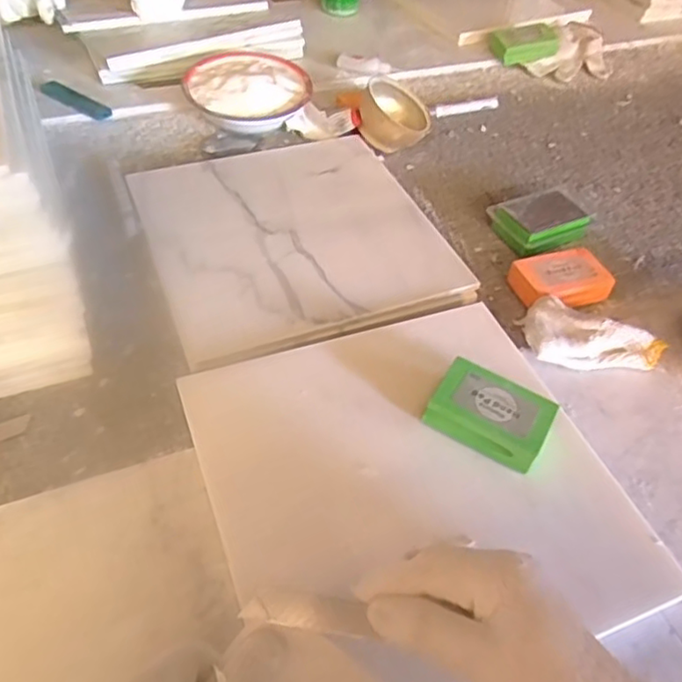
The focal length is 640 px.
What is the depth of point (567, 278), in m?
0.665
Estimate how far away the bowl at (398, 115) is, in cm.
84.4
